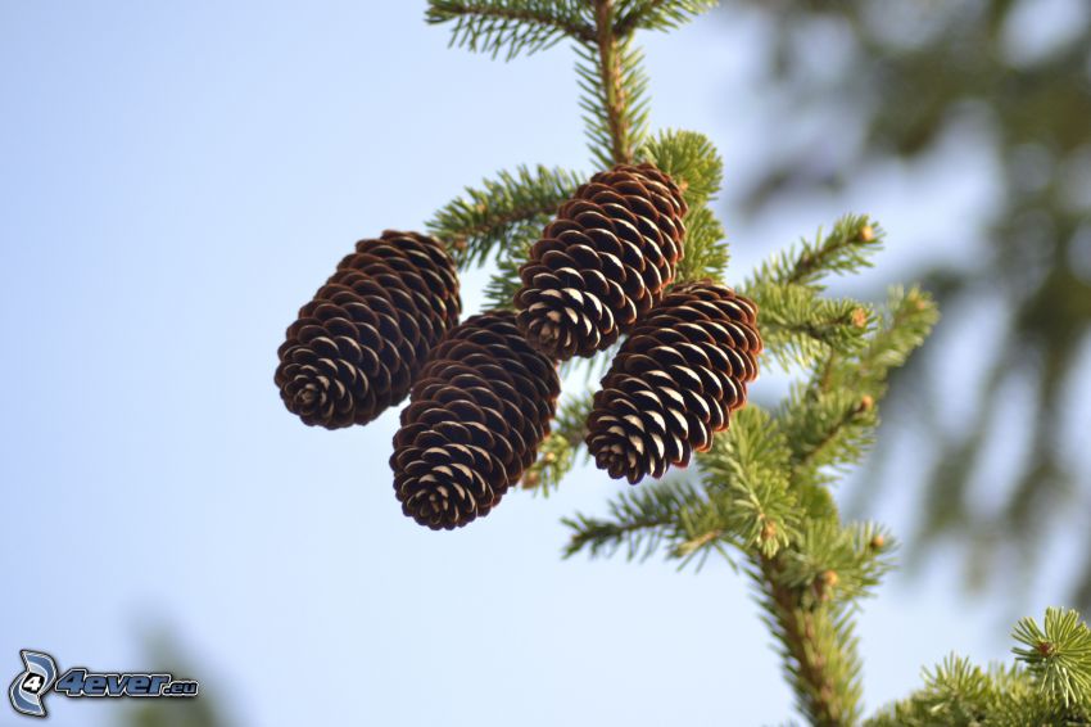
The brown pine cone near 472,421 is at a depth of 51.8 centimeters.
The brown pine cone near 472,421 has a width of 4.7 centimeters.
